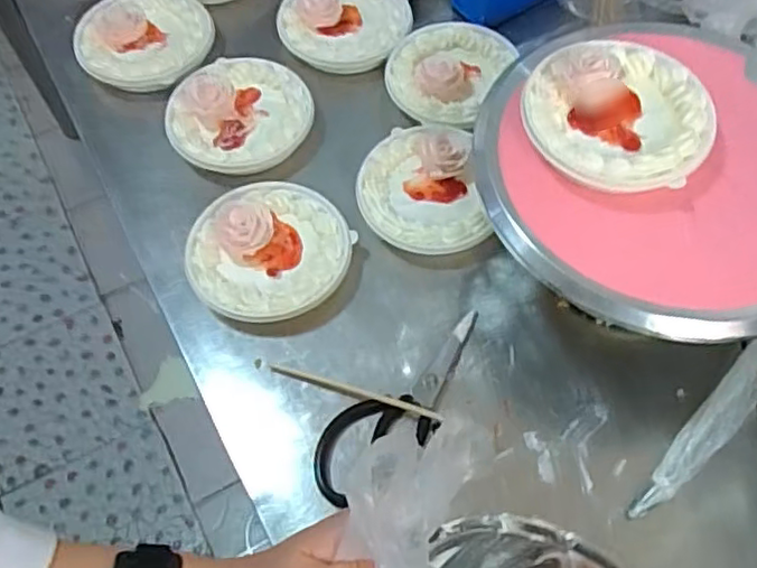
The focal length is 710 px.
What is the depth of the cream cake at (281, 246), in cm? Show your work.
Edge pixels: (183, 254), (353, 254)
Physical size ≈ 14.7 cm
Apparent size = 353 - 183 = 170 px
Depth = focal length × physical size / apparent size = 710 × 14.7 / 170 = 61.4 cm
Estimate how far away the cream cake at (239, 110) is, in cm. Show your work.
Edge pixels: (164, 117), (315, 117)
Physical size ≈ 14.5 cm
Apparent size = 315 - 164 = 151 px
Depth = focal length × physical size / apparent size = 710 × 14.5 / 151 = 68.2 cm
